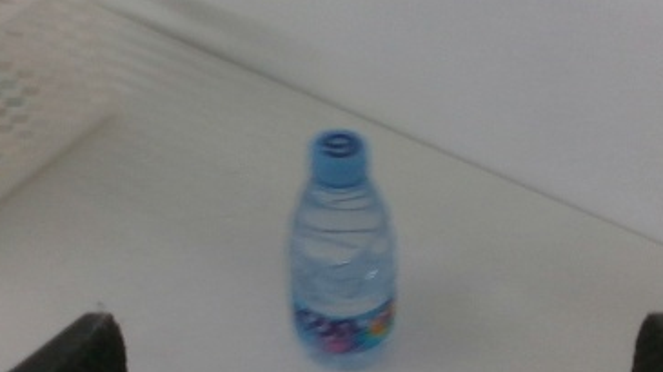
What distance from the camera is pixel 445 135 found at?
0.67 metres

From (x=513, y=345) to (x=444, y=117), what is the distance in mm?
201

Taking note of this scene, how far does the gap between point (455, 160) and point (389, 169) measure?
54 mm

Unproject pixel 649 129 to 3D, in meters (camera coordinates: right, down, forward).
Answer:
(0.212, -0.038, 0.552)

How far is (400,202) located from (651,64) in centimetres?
20.4

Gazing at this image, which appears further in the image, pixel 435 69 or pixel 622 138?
pixel 435 69

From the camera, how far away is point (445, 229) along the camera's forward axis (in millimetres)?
606

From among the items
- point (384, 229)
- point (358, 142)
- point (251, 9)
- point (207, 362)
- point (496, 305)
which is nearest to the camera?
point (358, 142)

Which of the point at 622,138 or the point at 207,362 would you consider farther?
the point at 622,138

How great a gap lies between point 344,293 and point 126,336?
0.522ft

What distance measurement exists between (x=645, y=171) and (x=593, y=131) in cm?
4.5

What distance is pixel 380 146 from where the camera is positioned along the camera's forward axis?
2.210ft

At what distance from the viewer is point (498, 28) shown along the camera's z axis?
57.2 cm

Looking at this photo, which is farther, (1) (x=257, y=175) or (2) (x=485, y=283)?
(1) (x=257, y=175)

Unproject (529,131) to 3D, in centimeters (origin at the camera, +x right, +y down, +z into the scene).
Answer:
(14.7, -4.1, 61.2)

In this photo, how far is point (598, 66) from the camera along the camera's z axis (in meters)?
0.55

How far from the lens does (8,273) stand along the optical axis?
0.57 meters

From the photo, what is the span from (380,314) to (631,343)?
17.3cm

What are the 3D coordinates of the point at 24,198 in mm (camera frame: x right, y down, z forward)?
(-232, 10, 621)

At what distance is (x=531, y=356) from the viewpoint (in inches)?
20.73

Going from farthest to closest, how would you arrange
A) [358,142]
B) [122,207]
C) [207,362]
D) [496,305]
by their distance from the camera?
[122,207] > [496,305] > [207,362] > [358,142]

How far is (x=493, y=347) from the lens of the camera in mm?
531

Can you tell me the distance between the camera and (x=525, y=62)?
1.890 feet
